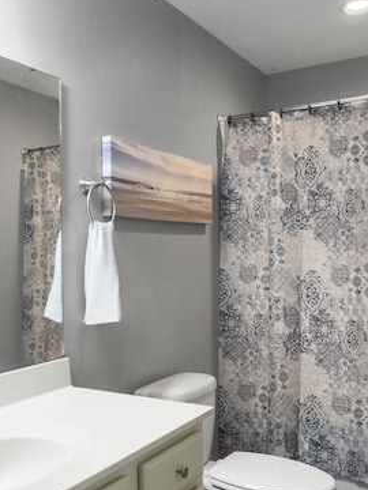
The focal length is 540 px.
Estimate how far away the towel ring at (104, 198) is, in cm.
195.9
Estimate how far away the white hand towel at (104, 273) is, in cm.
189.1
